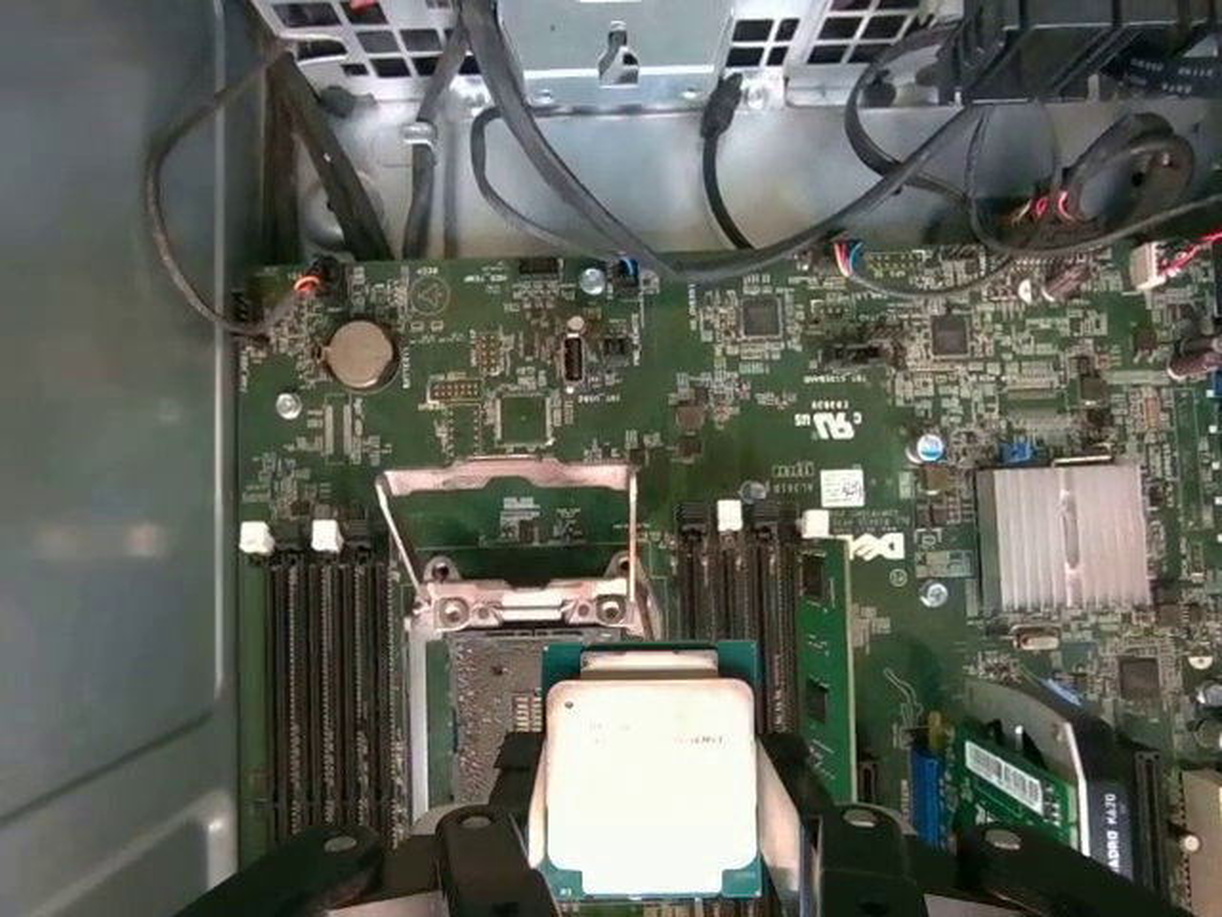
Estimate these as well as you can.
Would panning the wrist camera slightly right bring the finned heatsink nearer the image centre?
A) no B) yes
B
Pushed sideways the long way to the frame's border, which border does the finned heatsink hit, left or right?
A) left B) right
A
